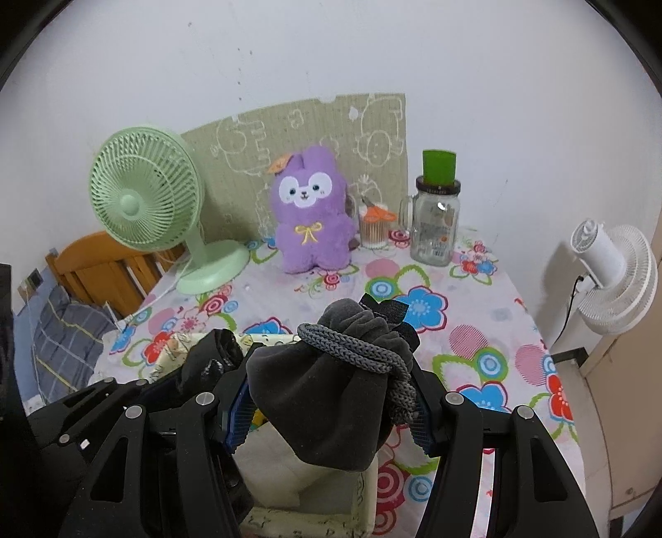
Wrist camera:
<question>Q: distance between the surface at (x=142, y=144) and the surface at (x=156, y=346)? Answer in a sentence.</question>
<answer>The estimated distance from the surface at (x=156, y=346) to the surface at (x=142, y=144) is 310 millimetres.</answer>
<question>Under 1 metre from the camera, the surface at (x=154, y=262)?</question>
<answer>Yep</answer>
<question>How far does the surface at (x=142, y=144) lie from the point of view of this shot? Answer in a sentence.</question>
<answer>The camera sees the surface at (x=142, y=144) at a depth of 236 millimetres.</answer>
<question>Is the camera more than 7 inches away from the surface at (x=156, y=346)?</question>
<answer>Yep</answer>
